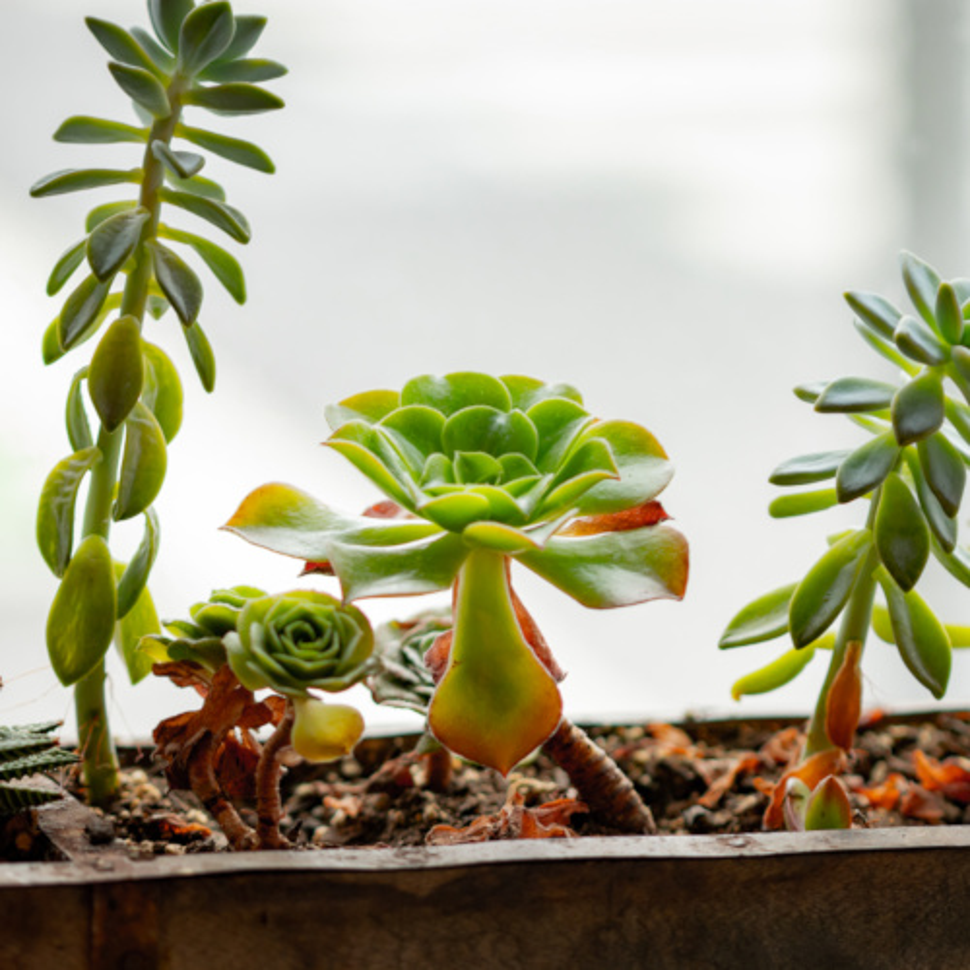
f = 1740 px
Input: Determine whether the echeveria rosette at pixel (480, 524) is narrower than 2 inches. True or false?
Output: false
Input: What width must the gripper clear to close on the dead curled leaf at pixel (513, 823)? (Unit: inches) Answer in a sentence.
Output: The dead curled leaf at pixel (513, 823) is approximately 0.4 inches in width.
Input: Give the true size of the orange-tinged leaf at pixel (491, 676) along its longest axis. (Unit: inches) Answer in a sentence.
Output: From one end to the other, the orange-tinged leaf at pixel (491, 676) is roughly 1.9 inches.
Input: How far apart, point to point, are the orange-tinged leaf at pixel (491, 676) and the dead curled leaf at pixel (513, 823)? (Unit: inches) Answer in a sentence.
Output: A straight line from the orange-tinged leaf at pixel (491, 676) to the dead curled leaf at pixel (513, 823) would be 1.7 inches long.
